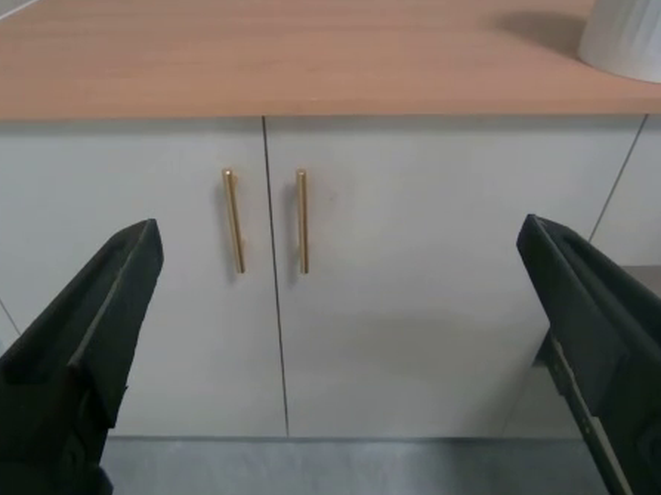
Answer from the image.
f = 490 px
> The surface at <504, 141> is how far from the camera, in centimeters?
52.5
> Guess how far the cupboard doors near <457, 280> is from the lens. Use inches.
25.8
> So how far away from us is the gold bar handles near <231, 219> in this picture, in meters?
0.532
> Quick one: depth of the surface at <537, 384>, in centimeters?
81.8
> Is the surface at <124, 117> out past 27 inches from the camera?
no
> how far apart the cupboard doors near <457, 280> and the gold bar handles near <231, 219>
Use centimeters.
31.4
